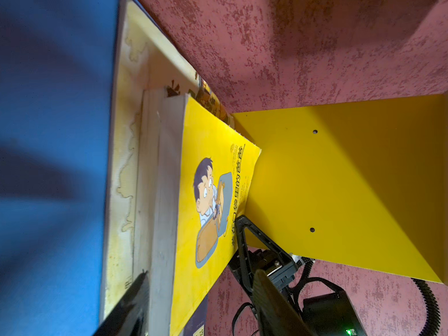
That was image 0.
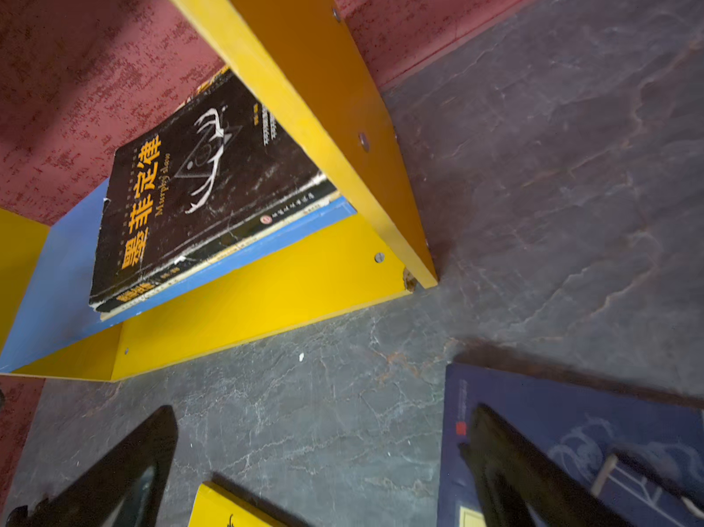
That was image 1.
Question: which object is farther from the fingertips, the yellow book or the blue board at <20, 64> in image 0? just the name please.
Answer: the blue board

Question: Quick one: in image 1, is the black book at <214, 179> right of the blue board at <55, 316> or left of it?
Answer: right

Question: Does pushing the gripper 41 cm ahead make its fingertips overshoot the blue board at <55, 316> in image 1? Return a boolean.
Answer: true

